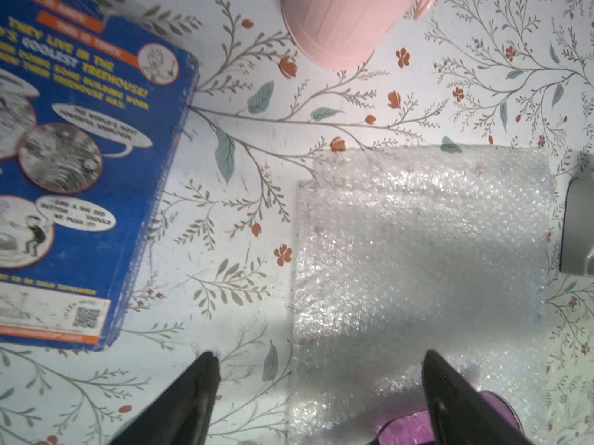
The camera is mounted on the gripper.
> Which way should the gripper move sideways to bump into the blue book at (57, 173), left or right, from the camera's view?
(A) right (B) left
(B) left
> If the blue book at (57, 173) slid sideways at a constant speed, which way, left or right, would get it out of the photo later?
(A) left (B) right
(B) right
